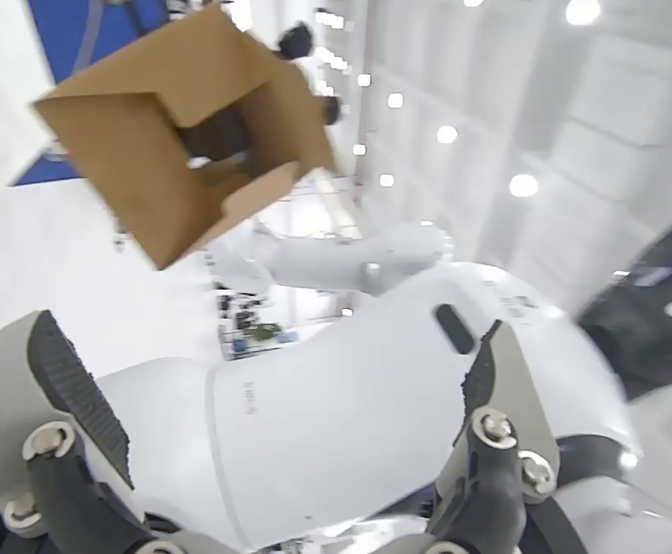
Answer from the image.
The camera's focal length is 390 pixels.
1. What depth would a depth sensor at the camera report for point (315, 396)? Answer in inches.
15.2 in
2. What depth would a depth sensor at the camera report for point (609, 378)? Answer in inches.
15.4 in
3. What depth would a depth sensor at the camera report for point (546, 470)? Answer in inches.
3.4 in
